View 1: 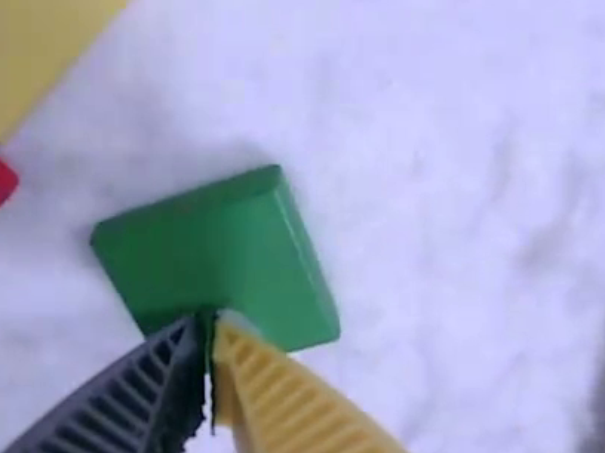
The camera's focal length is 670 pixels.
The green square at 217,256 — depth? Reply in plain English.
The depth is 11.8 centimetres.

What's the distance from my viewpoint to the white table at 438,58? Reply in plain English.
Approximately 11.0 centimetres.

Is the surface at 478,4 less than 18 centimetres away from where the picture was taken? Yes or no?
Yes

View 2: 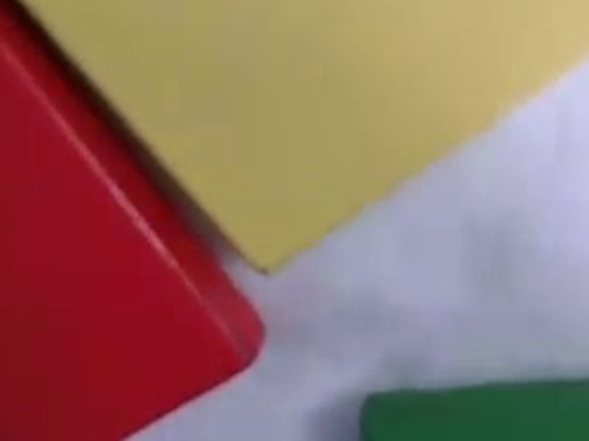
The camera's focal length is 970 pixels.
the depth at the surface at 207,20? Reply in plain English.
Maybe 8.8 centimetres.

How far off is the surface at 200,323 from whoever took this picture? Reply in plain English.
Its depth is about 9.8 centimetres.

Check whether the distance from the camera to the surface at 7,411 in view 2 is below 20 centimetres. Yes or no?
Yes

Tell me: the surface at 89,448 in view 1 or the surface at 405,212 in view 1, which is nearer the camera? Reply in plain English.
The surface at 89,448 in view 1 is nearer the lens.

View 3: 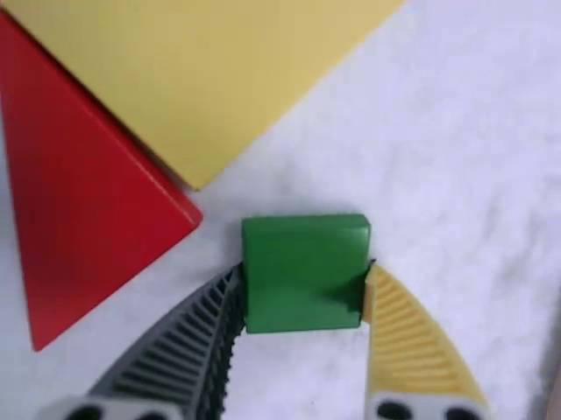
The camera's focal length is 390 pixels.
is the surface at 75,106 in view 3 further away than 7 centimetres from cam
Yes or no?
Yes

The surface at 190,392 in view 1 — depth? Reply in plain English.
11.3 centimetres, roughly.

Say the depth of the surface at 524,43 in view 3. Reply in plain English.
The camera is 10.2 centimetres from the surface at 524,43 in view 3.

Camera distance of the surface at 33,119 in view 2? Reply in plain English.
Close to 9.3 centimetres.

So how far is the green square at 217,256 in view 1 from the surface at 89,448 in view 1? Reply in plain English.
Roughly 4.0 centimetres in a straight line.

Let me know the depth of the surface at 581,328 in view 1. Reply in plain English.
Close to 14.0 centimetres.

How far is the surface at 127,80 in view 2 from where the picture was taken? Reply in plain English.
I'd say 9.0 centimetres.

